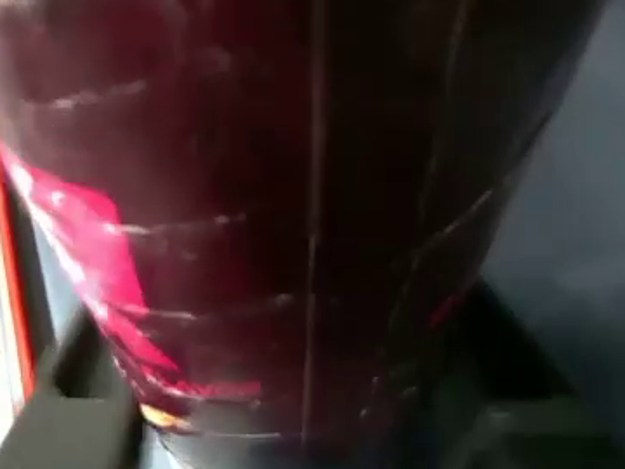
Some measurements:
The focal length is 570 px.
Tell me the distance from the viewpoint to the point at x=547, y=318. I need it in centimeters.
19.9 centimeters

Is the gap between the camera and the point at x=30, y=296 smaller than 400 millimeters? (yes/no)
yes

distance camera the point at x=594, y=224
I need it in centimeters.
22.3 centimeters

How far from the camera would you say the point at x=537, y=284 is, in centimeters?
20.7 centimeters

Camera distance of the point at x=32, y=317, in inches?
7.5 inches

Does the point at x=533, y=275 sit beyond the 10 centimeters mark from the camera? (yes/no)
yes

